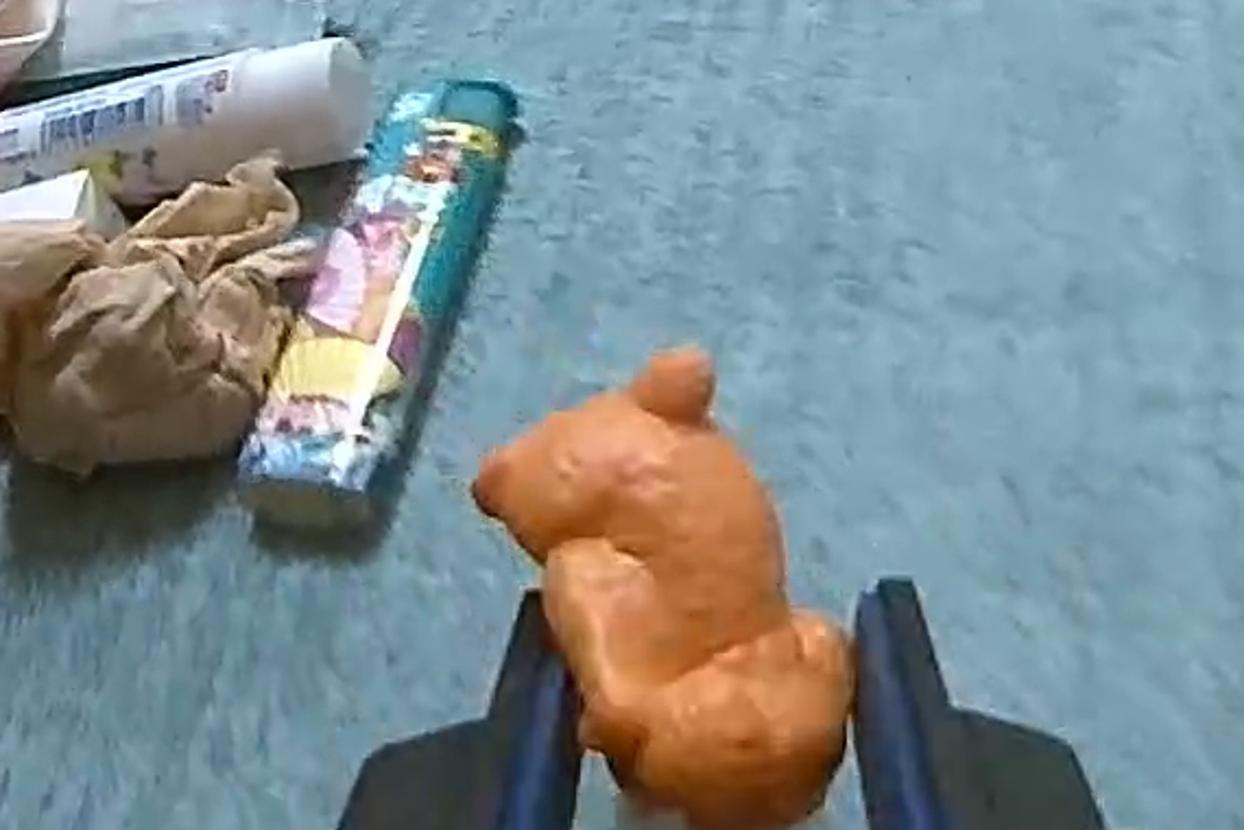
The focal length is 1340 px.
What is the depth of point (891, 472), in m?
0.17
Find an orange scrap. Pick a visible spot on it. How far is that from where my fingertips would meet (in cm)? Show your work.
Where the fingertips would meet: at (738, 655), depth ≈ 12.9 cm
Orange scrap: at (690, 608), depth ≈ 11.4 cm
Ahead = object depth - fingertip depth = 11.4 - 12.9 = -1.5 cm
Right of the fingertips ≈ -0.4 cm
Down from the fingertips ≈ -0.9 cm
Total distance = sqrt(ahead^2 + right^2 + down^2) = sqrt((-1.5)^2 + (-0.4)^2 + (-0.9)^2) = 1.8 cm
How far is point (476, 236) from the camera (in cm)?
20.6
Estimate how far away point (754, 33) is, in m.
0.23
